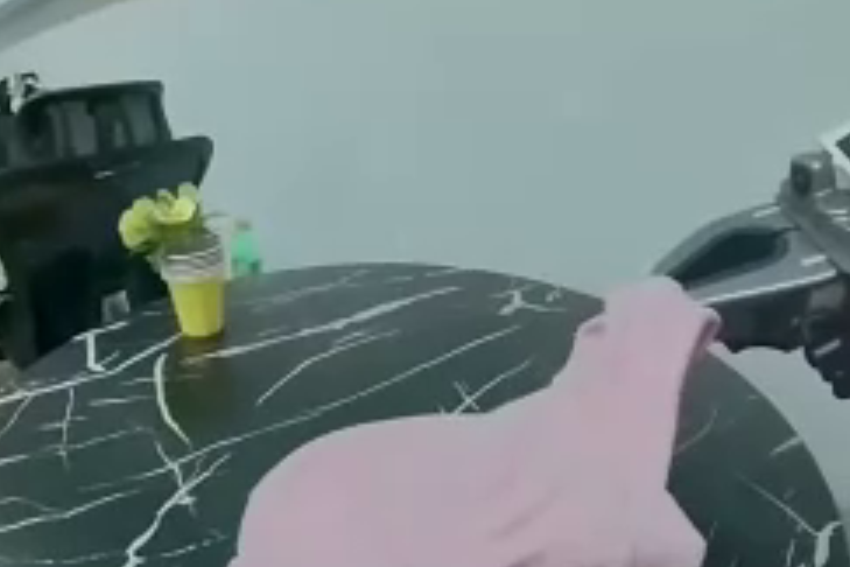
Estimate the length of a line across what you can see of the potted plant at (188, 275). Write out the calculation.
Actual size ~ 17.2 cm
Opposite edges: (151, 197), (215, 333)
Apparent size = sqrt((215 - 151)**2 + (333 - 197)**2) = 150 px
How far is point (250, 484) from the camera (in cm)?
38.3
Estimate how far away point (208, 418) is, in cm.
45.6
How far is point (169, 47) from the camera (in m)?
1.48
